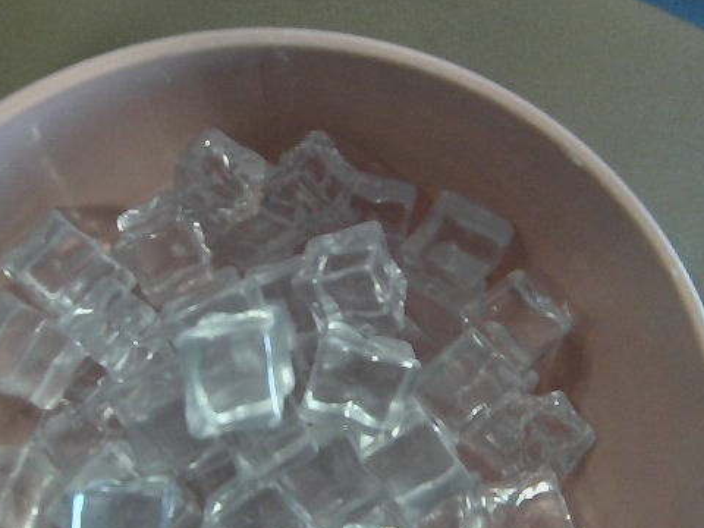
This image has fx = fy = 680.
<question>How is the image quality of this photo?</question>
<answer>Somewhat dim and grainy</answer>
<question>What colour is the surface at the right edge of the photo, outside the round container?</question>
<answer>The surface there is a dull greyish green.</answer>
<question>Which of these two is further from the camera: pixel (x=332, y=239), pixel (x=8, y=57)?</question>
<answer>pixel (x=8, y=57)</answer>
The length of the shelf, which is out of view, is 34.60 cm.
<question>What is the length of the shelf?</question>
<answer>34.60 cm</answer>
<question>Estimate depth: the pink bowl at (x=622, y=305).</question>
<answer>~16.3 centimeters</answer>
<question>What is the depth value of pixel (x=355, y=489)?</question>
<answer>~17.7 centimeters</answer>
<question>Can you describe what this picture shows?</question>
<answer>A pile of clear, ice-like cubes sits inside a pinkish bowl, seen from above.</answer>
